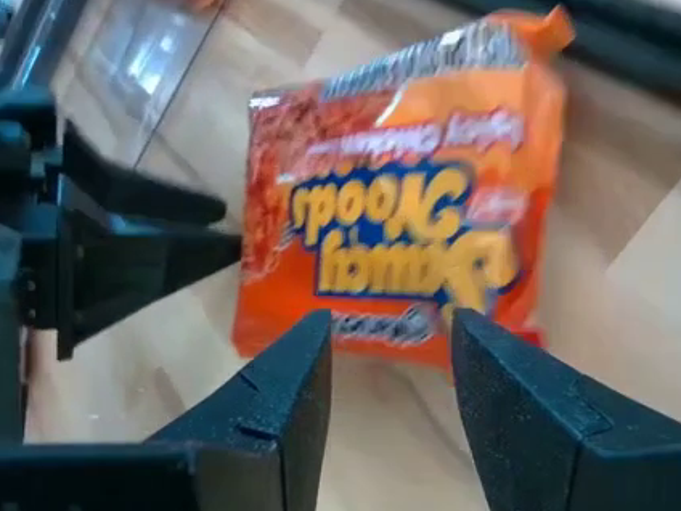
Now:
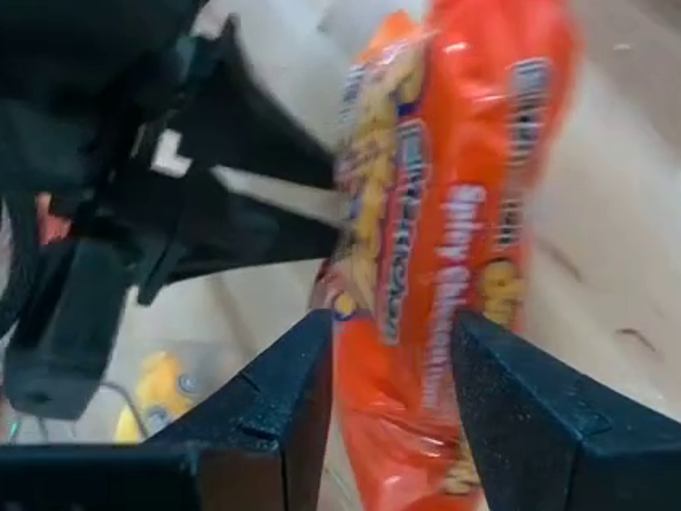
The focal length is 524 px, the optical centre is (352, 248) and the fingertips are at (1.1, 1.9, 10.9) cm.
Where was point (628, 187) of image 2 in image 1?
[565, 284]
